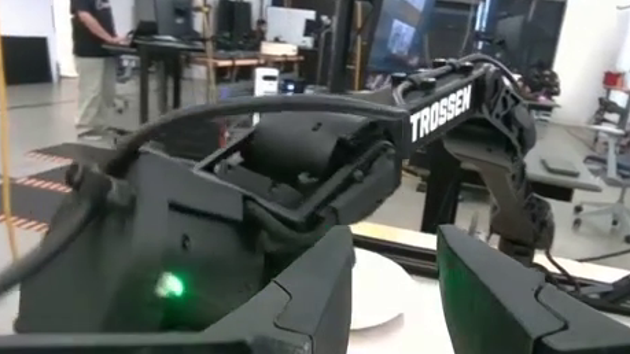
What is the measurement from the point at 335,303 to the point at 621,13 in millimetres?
5693

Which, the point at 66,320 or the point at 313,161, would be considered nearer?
the point at 66,320

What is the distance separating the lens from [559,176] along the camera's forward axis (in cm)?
111.8

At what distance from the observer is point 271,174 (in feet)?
0.775

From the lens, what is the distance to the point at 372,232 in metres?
0.821

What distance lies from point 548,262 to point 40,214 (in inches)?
117.44

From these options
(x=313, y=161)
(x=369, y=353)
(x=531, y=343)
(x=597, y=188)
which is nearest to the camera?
(x=531, y=343)

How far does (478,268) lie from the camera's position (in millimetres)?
81

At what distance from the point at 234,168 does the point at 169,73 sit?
14.961 feet

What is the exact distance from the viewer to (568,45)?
457.7 cm

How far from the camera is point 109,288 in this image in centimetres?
15.8

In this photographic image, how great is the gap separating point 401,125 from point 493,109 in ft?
0.507

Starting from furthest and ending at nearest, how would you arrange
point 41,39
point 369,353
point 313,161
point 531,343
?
point 41,39 > point 369,353 > point 313,161 > point 531,343

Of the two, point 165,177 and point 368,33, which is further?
point 368,33

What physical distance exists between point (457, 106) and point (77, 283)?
26.3 centimetres

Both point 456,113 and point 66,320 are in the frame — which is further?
point 456,113

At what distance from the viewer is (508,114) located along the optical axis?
385mm

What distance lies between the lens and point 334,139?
0.223 meters

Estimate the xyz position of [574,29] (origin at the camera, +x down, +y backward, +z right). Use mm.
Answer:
(-1612, -4530, 2830)

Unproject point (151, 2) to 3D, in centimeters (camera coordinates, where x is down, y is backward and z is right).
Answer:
(-155.3, -406.5, -143.4)

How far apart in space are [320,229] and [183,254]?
63 millimetres

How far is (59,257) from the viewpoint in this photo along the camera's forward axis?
0.583 feet

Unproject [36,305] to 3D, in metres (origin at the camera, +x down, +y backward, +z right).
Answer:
(0.048, -0.179, -0.104)
